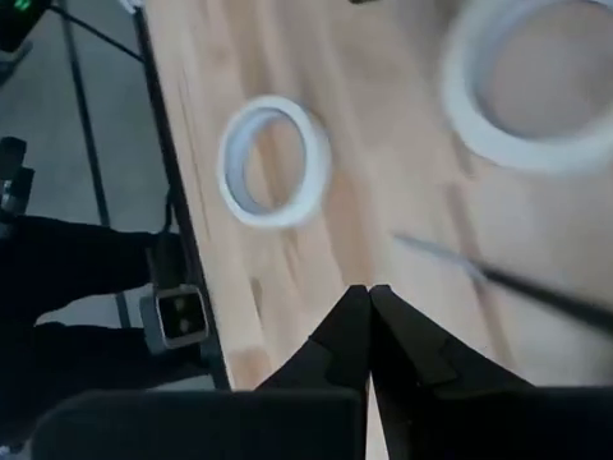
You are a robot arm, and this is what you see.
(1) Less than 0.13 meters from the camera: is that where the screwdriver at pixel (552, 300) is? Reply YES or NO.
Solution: NO
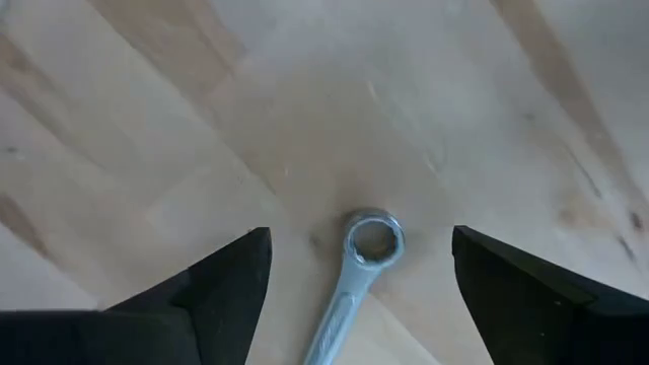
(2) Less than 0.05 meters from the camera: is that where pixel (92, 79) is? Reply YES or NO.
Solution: NO
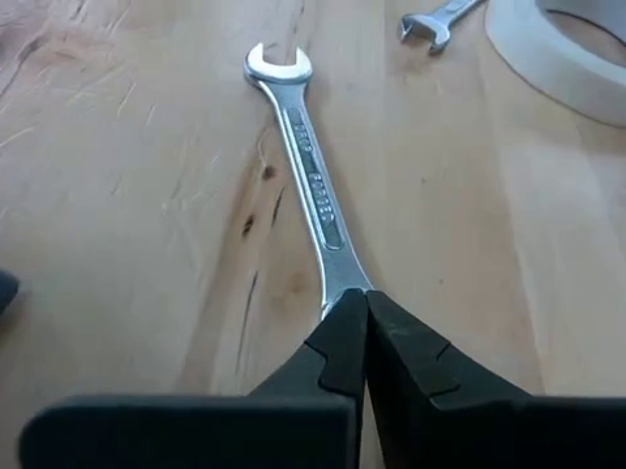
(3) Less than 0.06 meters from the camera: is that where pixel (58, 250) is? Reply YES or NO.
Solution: NO
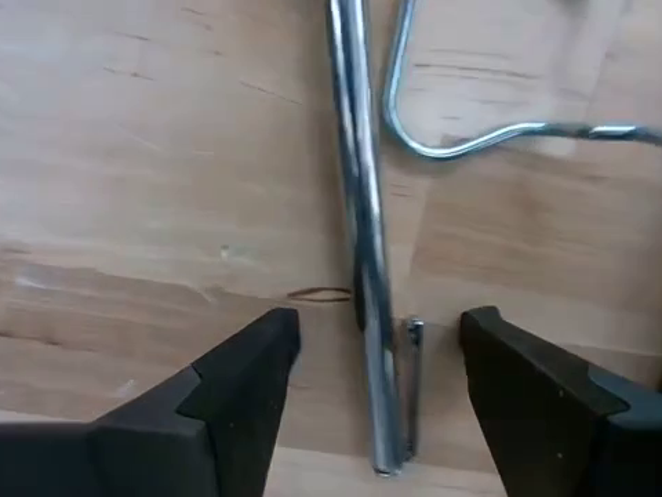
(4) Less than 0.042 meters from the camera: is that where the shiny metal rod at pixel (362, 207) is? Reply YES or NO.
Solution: NO
